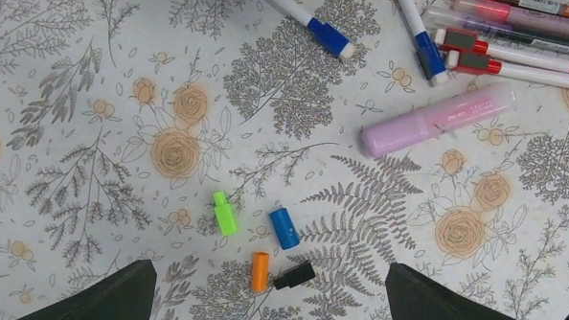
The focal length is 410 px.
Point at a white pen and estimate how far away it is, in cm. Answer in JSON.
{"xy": [471, 63], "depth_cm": 30.8}
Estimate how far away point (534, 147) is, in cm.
32.1
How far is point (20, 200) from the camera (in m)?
0.340
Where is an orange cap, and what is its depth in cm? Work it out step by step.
Position in the image: (260, 256)
Opposite edges: (259, 292), (261, 252)
Apparent size = √((261 - 259)² + (292 - 252)²) = 40 px
Actual size ≈ 3.2 cm
Depth = focal length · actual size / apparent size = 410 · 3.2 / 40 = 32.8 cm
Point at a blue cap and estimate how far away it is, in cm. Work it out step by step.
Position in the image: (280, 217)
Opposite edges: (277, 210), (292, 246)
Apparent size = √((292 - 277)² + (246 - 210)²) = 39 px
Actual size ≈ 3.1 cm
Depth = focal length · actual size / apparent size = 410 · 3.1 / 39 = 32.6 cm
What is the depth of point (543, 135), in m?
0.320
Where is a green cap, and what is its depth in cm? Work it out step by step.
Position in the image: (223, 212)
Opposite edges: (217, 191), (230, 233)
Apparent size = √((230 - 217)² + (233 - 191)²) = 44 px
Actual size ≈ 3.5 cm
Depth = focal length · actual size / apparent size = 410 · 3.5 / 44 = 32.6 cm
